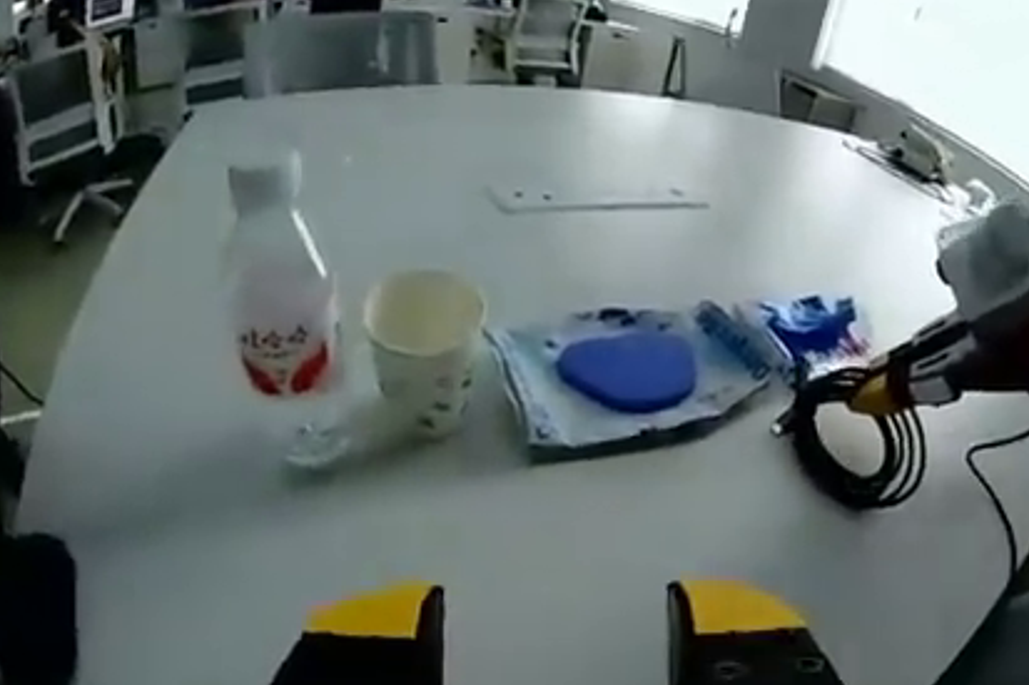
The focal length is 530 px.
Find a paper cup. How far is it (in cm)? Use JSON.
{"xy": [422, 312], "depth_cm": 30.7}
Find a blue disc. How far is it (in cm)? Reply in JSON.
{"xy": [631, 372], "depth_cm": 37.3}
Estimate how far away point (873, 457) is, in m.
0.359
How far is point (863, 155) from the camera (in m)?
1.292
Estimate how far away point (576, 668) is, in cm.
21.9
